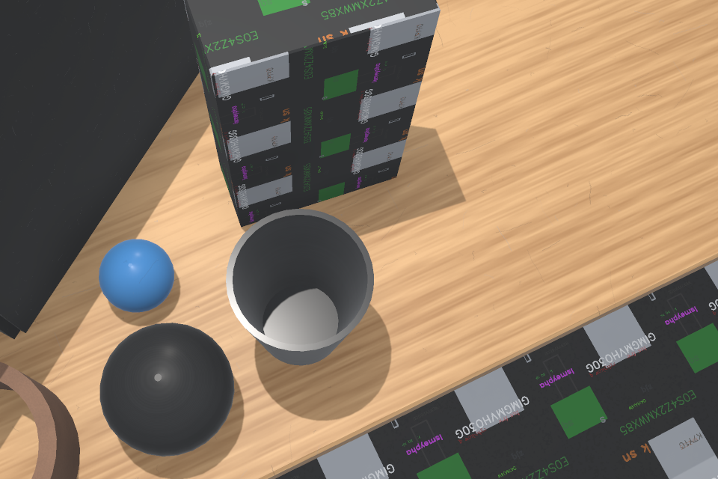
Operator: How much further from the lens than point (145, 389) is the cup at (300, 284)? Tell me briefly.
Robot: Roughly 8.3 cm.
Operator: Find the distance between point (268, 157) and the camera. Tell me briefly.
Robot: I'd say 44.3 cm.
Operator: Straight-line distance, the ball at (136, 275) to point (145, 389)? Tell me briefly.
Robot: roughly 7.0 cm
Operator: Camera distance of the box at (309, 93)? Tell me briefly.
Robot: It's 39.4 cm away.
